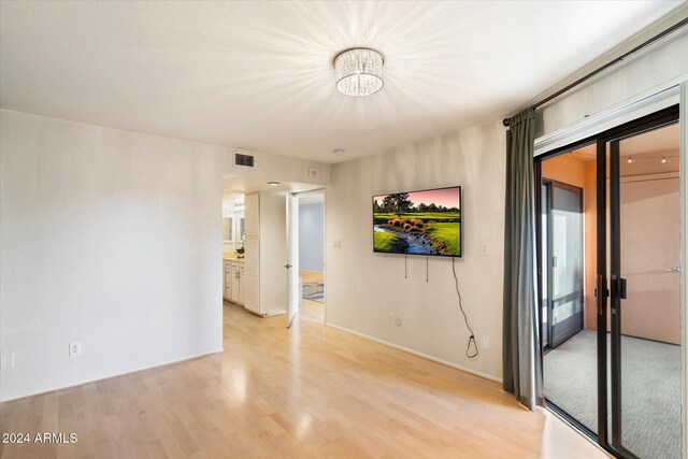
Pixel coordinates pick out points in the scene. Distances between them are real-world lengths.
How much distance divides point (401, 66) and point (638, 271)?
1.96 m

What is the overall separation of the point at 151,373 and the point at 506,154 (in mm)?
4060

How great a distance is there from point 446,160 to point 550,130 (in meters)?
1.13

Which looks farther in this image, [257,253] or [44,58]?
[257,253]

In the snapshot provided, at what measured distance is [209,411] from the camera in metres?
2.64

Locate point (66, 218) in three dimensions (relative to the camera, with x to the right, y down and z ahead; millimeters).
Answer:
(-2587, -100, 3068)

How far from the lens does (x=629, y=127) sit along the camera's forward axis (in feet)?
6.63

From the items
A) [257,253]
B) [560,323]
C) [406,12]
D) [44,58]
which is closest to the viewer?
[406,12]

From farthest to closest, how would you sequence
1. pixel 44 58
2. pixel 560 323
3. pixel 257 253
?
pixel 257 253
pixel 560 323
pixel 44 58

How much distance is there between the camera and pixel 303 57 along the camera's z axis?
6.59ft

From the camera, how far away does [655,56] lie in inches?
68.7

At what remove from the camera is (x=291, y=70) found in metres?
2.17

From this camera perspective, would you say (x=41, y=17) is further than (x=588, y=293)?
No

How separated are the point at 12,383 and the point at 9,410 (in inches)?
9.8

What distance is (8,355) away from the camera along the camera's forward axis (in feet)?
9.18

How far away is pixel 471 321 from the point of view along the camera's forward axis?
3.36 metres

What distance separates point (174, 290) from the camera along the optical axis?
3.69m

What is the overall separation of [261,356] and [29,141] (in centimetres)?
303

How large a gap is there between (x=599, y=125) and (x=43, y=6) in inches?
126

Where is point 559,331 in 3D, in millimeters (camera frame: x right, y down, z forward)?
(2270, 1075, 3471)

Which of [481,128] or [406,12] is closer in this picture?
[406,12]

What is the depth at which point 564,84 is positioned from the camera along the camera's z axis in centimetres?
233

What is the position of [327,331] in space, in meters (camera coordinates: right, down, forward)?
(-0.24, 1.48, 4.78)
